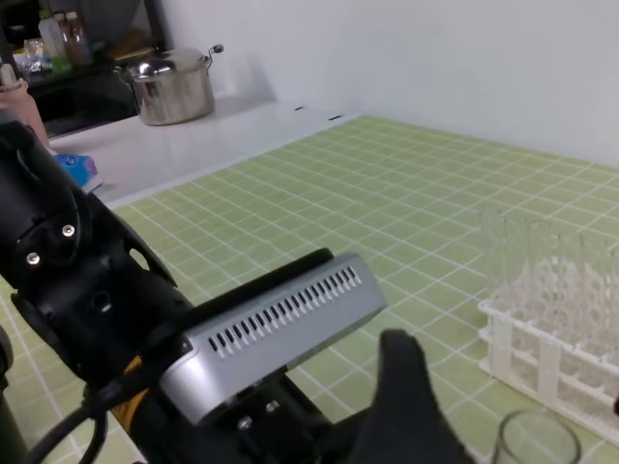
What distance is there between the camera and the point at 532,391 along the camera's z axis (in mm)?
465

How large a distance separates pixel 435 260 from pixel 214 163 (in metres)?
0.564

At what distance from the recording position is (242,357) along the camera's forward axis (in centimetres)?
22.2

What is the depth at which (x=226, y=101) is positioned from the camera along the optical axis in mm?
1575

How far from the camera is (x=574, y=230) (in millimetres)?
702

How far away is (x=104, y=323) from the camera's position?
0.277 metres

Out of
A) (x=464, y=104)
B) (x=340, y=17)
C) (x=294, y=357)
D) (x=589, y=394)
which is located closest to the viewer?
(x=294, y=357)

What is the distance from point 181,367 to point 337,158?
855mm

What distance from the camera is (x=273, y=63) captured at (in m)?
1.460

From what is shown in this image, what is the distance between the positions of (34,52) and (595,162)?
177.3 cm

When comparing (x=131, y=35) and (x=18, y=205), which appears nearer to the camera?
(x=18, y=205)

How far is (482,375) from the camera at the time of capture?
1.654ft

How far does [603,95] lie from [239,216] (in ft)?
1.781

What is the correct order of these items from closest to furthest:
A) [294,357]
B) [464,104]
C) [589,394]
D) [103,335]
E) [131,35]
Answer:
[294,357], [103,335], [589,394], [464,104], [131,35]

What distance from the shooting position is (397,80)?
3.741 ft

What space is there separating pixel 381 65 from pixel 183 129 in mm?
490

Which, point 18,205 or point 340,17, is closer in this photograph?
point 18,205

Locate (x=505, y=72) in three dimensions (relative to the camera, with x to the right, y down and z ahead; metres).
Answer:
(0.326, -0.277, 0.941)

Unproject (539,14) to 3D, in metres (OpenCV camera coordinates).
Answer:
(0.346, -0.338, 0.857)

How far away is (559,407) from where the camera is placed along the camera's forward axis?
45.0 cm

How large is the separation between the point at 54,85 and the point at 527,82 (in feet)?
5.002

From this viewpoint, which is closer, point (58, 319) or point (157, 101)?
point (58, 319)

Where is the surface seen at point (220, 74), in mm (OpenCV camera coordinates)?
(-229, -494, 1692)
